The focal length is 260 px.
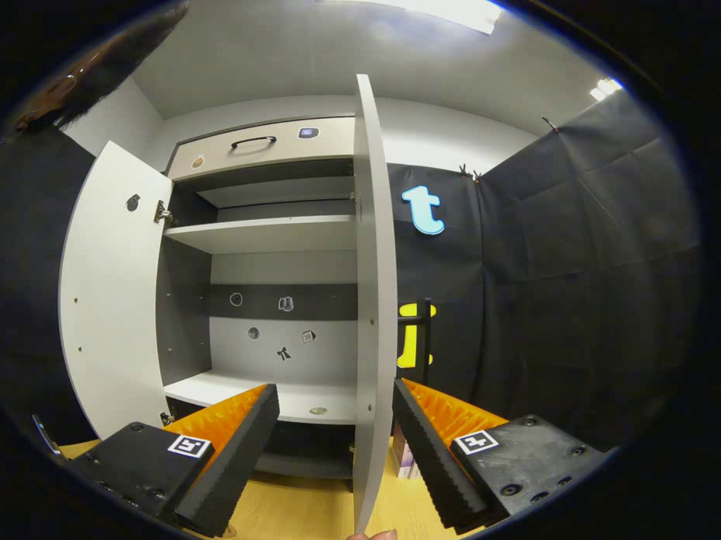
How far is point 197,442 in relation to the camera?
5.5 cm

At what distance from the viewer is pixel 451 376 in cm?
100.9

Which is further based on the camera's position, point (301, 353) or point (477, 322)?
point (477, 322)

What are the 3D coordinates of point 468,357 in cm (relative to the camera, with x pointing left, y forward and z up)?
(-51.9, 102.9, -45.5)

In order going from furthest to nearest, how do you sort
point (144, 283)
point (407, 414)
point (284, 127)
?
point (284, 127) > point (144, 283) > point (407, 414)

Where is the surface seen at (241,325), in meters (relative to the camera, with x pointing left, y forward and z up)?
(0.370, 0.699, -0.198)

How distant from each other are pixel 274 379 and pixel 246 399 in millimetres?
641

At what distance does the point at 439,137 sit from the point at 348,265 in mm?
1458

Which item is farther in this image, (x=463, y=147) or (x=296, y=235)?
(x=463, y=147)

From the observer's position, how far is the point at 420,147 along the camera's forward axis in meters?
1.387

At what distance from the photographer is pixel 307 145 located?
1.578 ft

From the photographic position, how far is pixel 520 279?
88.7cm

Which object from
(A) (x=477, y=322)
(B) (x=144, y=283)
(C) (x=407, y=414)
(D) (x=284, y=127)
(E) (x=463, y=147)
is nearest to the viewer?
(C) (x=407, y=414)

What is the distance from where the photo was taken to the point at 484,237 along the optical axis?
1121 millimetres

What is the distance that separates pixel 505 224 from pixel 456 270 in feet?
1.123

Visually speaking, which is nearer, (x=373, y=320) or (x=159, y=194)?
(x=373, y=320)

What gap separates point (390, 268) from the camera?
0.612ft

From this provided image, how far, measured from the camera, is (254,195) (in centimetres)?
66.1

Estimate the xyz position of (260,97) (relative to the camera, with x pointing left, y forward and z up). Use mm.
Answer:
(766, 1479, 1656)

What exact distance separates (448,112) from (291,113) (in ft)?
4.264

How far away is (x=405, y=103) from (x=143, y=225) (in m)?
2.084

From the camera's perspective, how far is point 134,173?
30.0 cm

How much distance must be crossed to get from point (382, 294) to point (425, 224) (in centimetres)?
100.5
